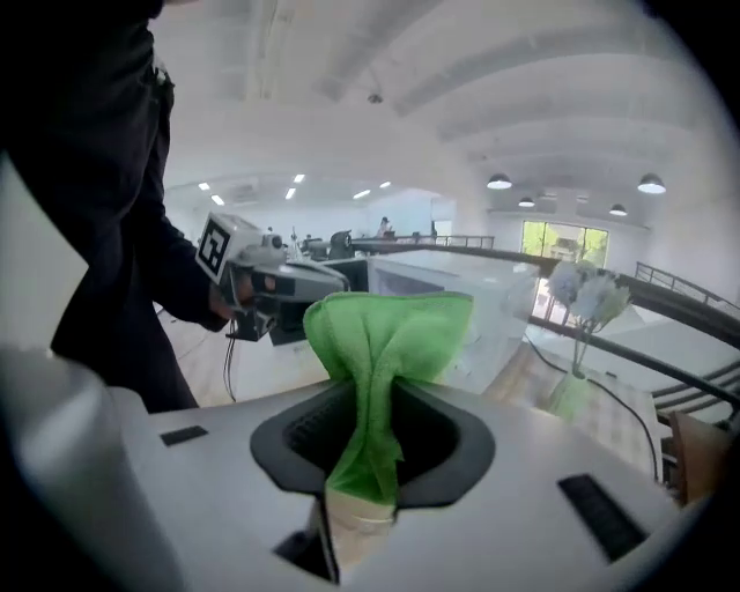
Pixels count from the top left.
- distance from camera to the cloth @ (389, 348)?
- 10.6 centimetres.
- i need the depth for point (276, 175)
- 221.7 centimetres.
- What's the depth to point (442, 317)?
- 11.1 centimetres.
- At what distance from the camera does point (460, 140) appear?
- 293.7 centimetres.
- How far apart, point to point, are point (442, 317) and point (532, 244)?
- 728.7 centimetres.
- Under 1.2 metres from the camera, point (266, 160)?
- No.
